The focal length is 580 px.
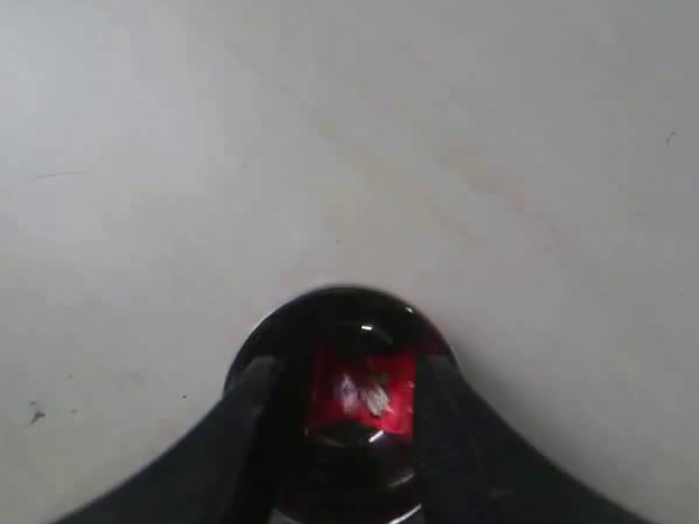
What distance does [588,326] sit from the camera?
23.7 centimetres

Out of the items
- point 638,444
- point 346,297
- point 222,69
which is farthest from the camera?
point 222,69

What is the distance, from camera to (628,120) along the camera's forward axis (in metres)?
0.25

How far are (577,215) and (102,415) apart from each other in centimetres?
21.1

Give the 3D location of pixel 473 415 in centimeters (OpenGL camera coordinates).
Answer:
(1.9, -2.4, -9.1)

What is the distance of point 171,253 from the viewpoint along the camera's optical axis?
0.798ft

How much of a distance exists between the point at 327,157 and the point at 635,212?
0.13 m

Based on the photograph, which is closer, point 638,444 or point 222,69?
point 638,444

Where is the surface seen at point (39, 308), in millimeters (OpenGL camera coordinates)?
(-127, -19, -242)

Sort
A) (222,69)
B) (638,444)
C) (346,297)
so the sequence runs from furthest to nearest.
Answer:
(222,69)
(638,444)
(346,297)

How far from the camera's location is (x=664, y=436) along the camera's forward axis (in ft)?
0.76

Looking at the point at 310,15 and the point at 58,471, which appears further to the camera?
the point at 310,15

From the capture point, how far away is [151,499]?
6.9cm

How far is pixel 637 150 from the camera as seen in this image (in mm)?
246

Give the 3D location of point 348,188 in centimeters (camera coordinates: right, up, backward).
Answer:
(0.0, 3.2, -24.6)

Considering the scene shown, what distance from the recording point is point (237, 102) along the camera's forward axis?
0.25 m

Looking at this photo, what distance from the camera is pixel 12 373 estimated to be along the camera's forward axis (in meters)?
0.24

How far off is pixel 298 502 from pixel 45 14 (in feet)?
0.77

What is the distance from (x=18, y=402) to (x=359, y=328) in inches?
6.05

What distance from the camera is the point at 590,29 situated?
9.97 inches

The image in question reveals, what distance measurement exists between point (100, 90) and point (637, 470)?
272 millimetres

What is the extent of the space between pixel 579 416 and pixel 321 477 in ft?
0.39

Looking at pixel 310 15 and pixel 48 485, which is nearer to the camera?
pixel 48 485
